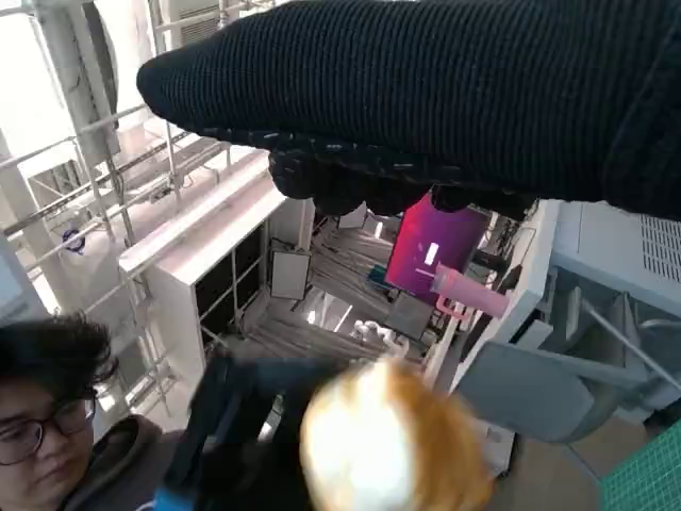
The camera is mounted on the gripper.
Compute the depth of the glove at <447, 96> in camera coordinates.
About 6.3 cm from the camera.

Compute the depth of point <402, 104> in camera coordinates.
About 6.6 cm from the camera.

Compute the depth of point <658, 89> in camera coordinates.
About 5.0 cm from the camera.

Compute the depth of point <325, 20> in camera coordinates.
About 6.8 cm from the camera.

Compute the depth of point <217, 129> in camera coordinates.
About 8.2 cm from the camera.

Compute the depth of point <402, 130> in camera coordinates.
About 6.7 cm from the camera.

